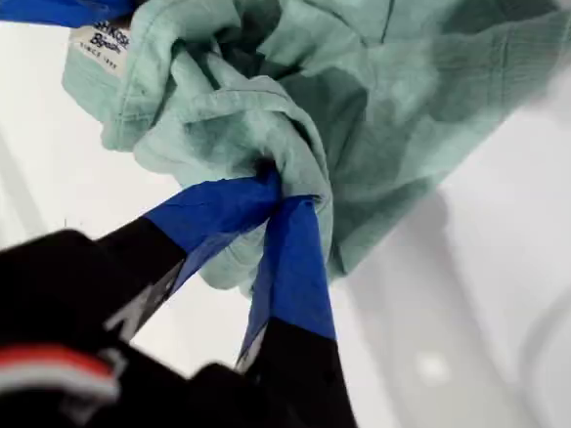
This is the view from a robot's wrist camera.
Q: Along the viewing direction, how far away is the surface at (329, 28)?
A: 8.5 in.
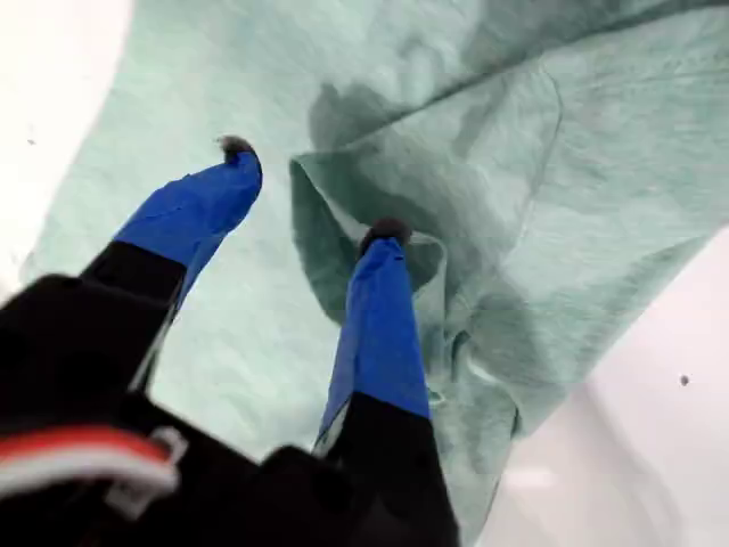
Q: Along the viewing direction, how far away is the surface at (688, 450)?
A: 8.4 in.
